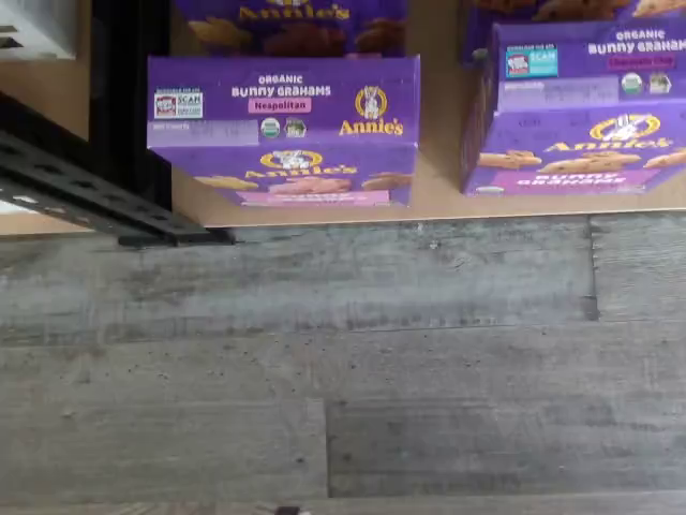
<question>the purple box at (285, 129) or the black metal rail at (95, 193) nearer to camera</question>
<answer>The purple box.</answer>
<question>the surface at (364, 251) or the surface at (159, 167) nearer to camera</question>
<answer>The surface at (159, 167).</answer>
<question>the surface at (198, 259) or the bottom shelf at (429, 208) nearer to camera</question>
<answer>The bottom shelf at (429, 208).</answer>
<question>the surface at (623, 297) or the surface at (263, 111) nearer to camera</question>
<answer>The surface at (263, 111).</answer>
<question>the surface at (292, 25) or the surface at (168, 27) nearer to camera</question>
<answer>The surface at (292, 25).</answer>
